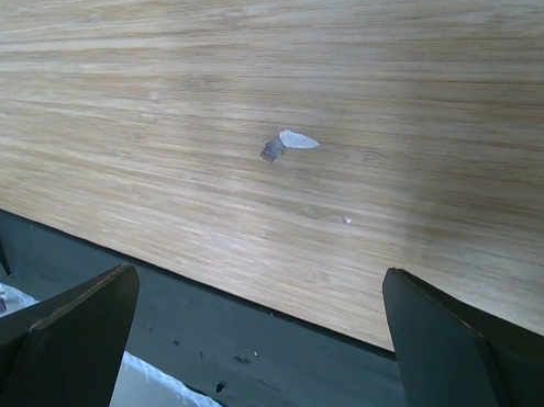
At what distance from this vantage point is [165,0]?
0.537 feet

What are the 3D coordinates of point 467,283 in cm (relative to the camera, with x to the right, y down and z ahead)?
(6.8, 2.8, 14.9)

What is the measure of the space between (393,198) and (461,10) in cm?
6.1

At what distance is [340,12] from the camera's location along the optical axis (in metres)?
0.13

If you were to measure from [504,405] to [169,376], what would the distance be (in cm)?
29.3

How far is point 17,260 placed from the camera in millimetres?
399

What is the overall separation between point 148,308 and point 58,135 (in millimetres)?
126

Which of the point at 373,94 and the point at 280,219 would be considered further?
the point at 280,219

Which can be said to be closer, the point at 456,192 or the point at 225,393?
the point at 456,192

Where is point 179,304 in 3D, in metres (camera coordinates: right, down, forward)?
(-0.058, 0.063, 0.265)

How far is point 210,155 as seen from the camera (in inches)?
7.47

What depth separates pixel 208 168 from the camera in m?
0.19

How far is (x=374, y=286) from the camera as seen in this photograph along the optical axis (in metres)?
0.17

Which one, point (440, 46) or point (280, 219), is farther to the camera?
point (280, 219)

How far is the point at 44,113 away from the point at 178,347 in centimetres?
17.2

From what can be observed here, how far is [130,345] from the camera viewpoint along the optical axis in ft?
1.11

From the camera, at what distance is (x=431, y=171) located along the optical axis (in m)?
0.14

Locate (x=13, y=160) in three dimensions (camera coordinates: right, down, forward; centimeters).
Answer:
(-18.6, -3.1, 30.6)

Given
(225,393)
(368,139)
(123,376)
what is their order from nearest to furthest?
(368,139) → (225,393) → (123,376)

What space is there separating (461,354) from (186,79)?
141mm

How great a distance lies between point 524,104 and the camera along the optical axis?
0.12m

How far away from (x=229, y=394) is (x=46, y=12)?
0.24 metres

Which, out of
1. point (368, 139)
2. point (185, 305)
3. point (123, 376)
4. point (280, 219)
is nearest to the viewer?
point (368, 139)
